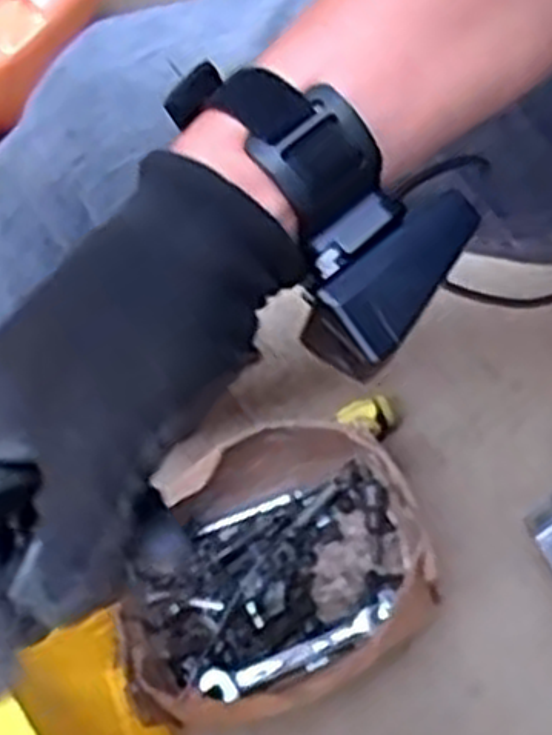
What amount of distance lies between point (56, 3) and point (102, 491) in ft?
2.193

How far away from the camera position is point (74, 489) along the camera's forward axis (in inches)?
12.55

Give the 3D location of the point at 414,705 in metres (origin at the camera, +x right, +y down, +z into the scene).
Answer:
(0.098, 0.232, 0.774)

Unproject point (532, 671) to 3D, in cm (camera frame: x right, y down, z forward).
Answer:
(17.9, 20.9, 76.3)

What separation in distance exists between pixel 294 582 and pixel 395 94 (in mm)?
521

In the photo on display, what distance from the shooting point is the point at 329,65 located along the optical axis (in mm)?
341

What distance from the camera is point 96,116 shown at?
510mm

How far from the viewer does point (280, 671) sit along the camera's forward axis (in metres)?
0.782

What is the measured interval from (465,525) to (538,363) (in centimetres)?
14.5

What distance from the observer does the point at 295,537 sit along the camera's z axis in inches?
32.34

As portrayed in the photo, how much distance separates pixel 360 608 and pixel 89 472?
1.673 feet

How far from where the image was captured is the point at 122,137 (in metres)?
0.506

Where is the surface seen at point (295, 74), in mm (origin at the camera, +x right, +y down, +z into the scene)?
(6, -93, 340)

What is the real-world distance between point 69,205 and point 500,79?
254 millimetres

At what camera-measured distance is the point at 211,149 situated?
0.332 metres

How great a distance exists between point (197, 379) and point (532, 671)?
527 mm

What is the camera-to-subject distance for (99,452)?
1.032ft

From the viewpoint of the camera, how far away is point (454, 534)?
2.701 ft
